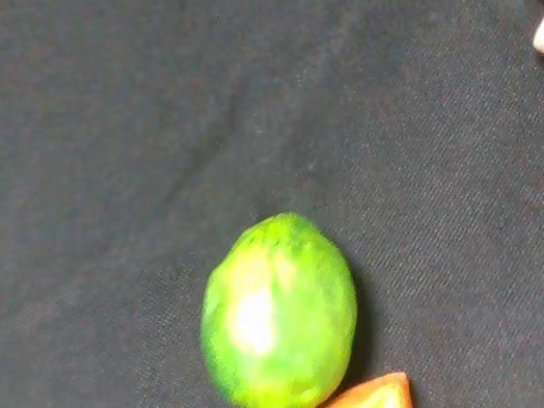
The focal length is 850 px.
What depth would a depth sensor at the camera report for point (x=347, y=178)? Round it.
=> The z-distance from the camera to point (x=347, y=178) is 41 centimetres.
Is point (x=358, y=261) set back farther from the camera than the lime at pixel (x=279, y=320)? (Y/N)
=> Y
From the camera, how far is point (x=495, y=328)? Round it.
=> Point (x=495, y=328) sits 39 centimetres from the camera.
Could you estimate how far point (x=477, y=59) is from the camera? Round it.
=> In this image, the depth of point (x=477, y=59) is roughly 43 centimetres.
